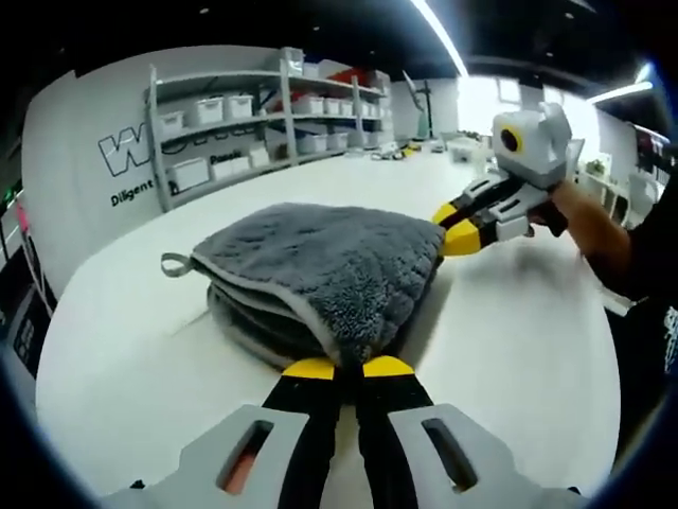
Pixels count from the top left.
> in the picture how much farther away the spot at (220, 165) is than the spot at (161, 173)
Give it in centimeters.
69
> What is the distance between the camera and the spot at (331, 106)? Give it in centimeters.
277
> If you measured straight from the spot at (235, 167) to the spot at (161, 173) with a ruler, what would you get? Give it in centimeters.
94
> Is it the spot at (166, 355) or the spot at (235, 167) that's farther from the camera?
spot at (235, 167)
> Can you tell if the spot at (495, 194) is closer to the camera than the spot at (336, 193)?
yes
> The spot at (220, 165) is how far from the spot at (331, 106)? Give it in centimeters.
181
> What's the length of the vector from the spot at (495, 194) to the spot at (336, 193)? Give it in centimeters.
39
